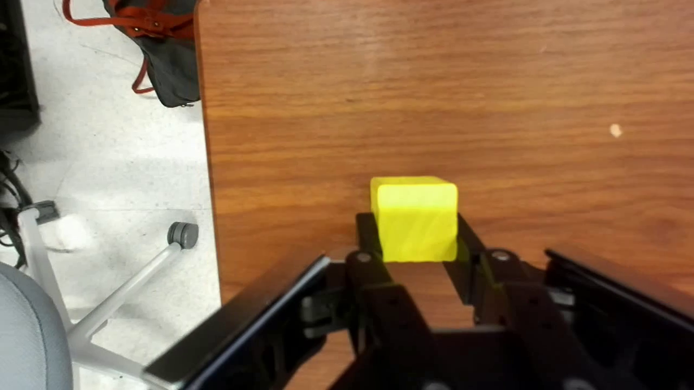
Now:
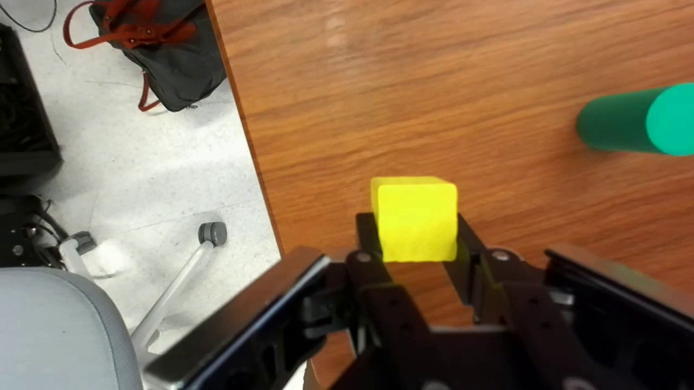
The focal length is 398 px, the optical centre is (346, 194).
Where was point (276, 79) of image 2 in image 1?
[264, 253]
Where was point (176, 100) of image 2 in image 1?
[172, 96]
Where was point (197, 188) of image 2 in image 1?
[177, 183]
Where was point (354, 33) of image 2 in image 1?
hidden
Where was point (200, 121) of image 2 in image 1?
[194, 115]
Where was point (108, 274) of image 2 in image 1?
[66, 249]
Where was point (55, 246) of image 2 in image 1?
[15, 209]
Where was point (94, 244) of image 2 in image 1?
[57, 215]
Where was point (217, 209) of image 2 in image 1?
[193, 209]
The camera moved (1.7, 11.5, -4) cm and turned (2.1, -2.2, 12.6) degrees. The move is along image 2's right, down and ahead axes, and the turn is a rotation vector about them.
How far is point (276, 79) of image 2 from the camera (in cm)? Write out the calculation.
Match in image 1: (264, 253)
Lens distortion: small
With the camera's turn undone = (264, 253) rotated by (-2.1, 2.2, -12.6) degrees = (296, 282)
Parallax in y = 282 - 79 = 203 px
Pixels from centre = 282 - 194 = 88 px
Depth = (focal length · move down - pixels from centre · move ahead) / parallax = (398 · 11.5 - 88 · (-4)) / 203 = (4577 - (-352)) / 203 = 4929 / 203 = 24.3 cm
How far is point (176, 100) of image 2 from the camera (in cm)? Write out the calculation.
Match in image 1: (172, 96)
Lens distortion: small
With the camera's turn undone = (172, 96) rotated by (-2.1, 2.2, -12.6) degrees = (176, 150)
Parallax in y = 150 - 100 = 50 px
Pixels from centre = 150 - 194 = -44 px
Depth = (focal length · move down - pixels from centre · move ahead) / parallax = (398 · 11.5 - (-44) · (-4)) / 50 = (4577 - 176) / 50 = 4401 / 50 = 88.0 cm
